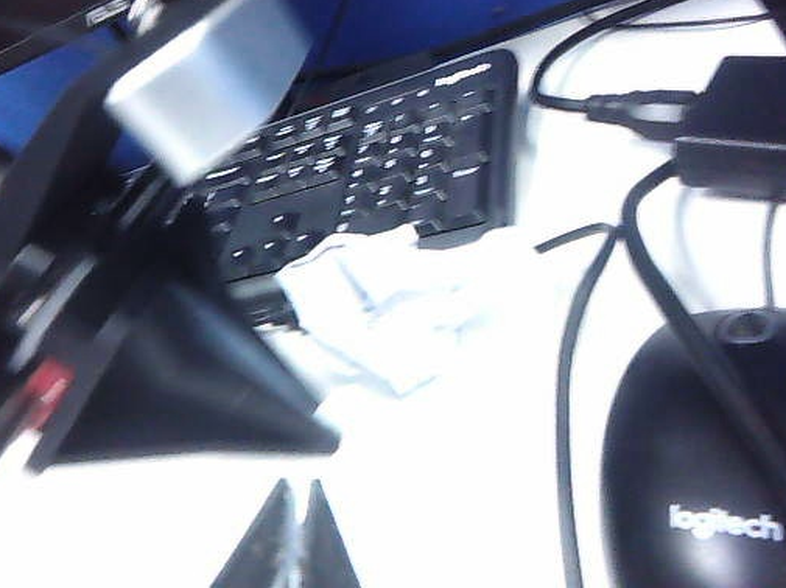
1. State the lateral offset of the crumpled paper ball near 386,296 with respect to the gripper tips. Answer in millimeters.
Right by 14 millimeters
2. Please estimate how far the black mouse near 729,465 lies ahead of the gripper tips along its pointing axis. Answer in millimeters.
Approx. 38 millimeters
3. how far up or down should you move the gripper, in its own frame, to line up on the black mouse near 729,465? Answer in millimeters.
Down by 41 millimeters
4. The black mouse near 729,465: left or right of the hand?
Right
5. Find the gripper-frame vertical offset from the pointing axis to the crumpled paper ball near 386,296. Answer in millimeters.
Down by 66 millimeters
